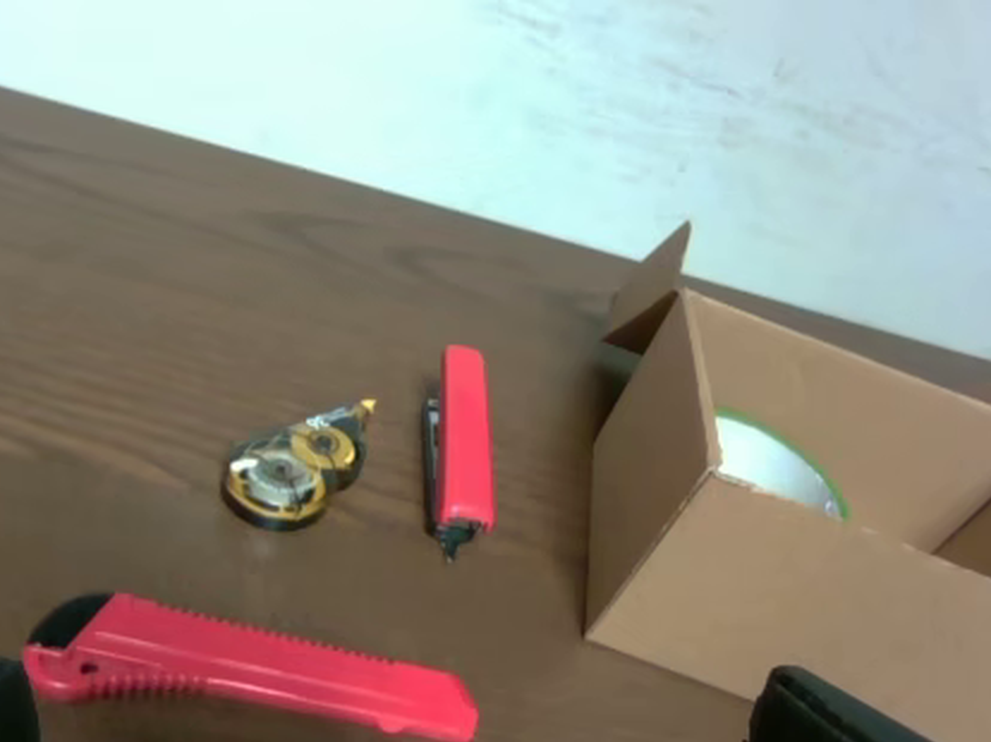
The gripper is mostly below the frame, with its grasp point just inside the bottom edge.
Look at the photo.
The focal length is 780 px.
is the box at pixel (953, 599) on the gripper's right side
Write 1 for yes and 0 for no.
Answer:
1
Please tell me the depth of the box as seen from the camera.
Answer:
24.5 cm.
